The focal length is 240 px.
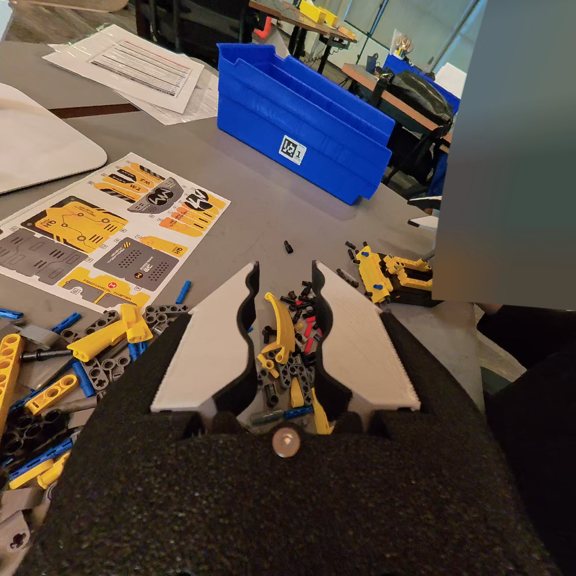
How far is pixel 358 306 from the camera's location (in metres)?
0.098

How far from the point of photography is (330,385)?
0.232 ft

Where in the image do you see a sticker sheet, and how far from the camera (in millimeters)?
(99, 227), 216 millimeters

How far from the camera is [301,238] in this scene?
1.051ft

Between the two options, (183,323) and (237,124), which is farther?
(237,124)

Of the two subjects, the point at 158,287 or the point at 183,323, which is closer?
the point at 183,323

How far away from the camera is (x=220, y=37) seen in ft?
5.134

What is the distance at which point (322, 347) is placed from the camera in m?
0.080

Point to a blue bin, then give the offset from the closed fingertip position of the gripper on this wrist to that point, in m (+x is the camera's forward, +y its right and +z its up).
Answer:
[299, 124], offset (0.206, 0.017, 0.228)

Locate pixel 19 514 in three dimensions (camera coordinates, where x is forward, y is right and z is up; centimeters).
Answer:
(10.9, -12.1, -10.2)

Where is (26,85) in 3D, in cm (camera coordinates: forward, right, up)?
(28.7, -31.1, 24.1)

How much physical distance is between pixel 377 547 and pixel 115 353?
179mm

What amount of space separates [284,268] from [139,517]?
24.3 centimetres

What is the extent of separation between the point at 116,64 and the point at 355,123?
0.436m

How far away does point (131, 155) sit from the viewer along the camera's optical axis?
0.287 m

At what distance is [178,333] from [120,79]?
49.9 cm

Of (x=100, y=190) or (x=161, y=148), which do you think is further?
(x=161, y=148)

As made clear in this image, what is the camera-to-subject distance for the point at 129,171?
0.887 feet

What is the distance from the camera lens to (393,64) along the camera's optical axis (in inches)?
72.85
